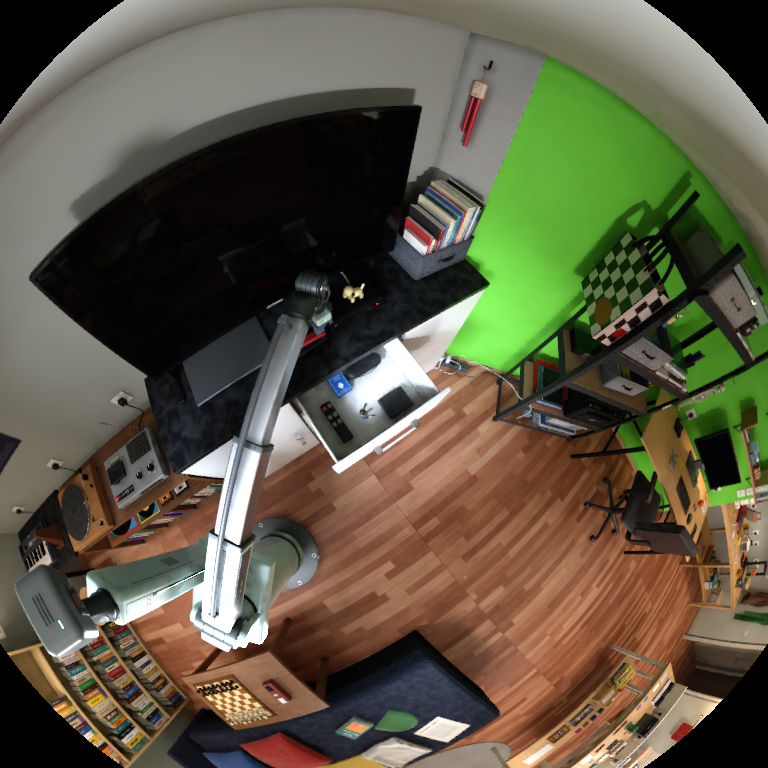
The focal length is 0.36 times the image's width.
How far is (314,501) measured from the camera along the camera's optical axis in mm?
1578

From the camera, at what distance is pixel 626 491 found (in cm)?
134.4

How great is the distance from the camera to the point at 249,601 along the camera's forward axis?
2.115ft

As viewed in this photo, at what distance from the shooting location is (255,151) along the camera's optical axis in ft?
1.225

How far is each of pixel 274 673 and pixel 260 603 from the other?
739mm

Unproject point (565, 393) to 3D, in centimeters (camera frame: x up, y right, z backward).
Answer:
(-6.1, 116.6, -153.4)

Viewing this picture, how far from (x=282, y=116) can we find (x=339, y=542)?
77.32 inches

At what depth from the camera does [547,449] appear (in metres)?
1.849

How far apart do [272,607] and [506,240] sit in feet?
7.856

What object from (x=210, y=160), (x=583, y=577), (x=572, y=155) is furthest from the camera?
(x=583, y=577)

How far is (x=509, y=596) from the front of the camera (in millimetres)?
1435

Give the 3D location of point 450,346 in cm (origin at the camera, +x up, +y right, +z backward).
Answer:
(26.0, 46.1, -188.8)

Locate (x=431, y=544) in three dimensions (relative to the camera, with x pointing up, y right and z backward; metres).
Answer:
(-1.016, 0.301, -1.551)

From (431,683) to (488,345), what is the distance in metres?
2.112

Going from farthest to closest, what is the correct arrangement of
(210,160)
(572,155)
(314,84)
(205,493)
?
(205,493)
(572,155)
(314,84)
(210,160)

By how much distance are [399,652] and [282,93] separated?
7.967ft

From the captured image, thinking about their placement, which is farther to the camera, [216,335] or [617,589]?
[617,589]

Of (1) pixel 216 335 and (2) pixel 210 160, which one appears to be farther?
(1) pixel 216 335

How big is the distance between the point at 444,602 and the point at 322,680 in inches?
36.74

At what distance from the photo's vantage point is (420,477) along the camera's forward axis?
1700 millimetres

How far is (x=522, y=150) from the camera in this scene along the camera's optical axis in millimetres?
614

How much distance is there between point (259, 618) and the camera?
0.610m

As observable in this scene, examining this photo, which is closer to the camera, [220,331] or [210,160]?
[210,160]
